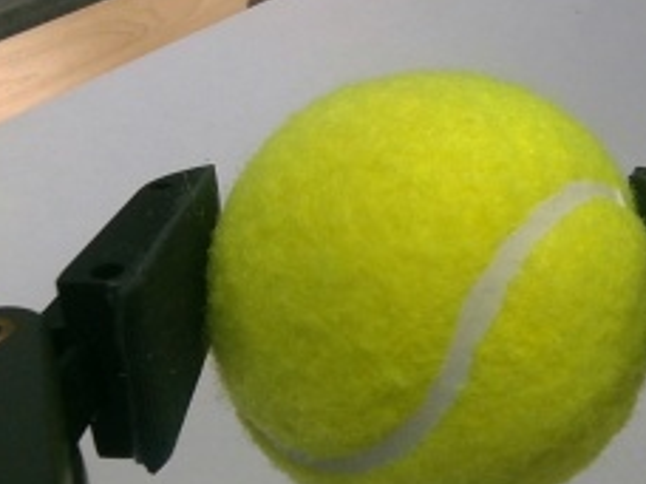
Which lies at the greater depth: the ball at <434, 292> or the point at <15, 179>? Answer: point at <15, 179>
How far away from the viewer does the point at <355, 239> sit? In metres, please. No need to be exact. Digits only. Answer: 0.08
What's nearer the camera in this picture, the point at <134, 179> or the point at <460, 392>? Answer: point at <460, 392>
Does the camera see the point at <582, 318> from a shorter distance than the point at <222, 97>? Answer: Yes
